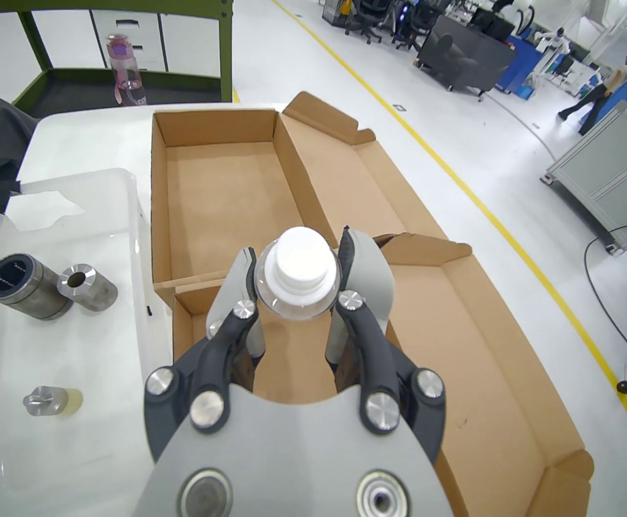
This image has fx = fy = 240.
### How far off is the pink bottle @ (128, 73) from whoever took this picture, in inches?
It's 26.5 in away.

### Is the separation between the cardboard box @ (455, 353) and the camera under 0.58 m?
yes

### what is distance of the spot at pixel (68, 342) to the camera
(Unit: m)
0.251 m.

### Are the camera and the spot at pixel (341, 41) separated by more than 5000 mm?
no

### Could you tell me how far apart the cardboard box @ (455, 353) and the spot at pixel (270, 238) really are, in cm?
The distance is about 29.8 cm.

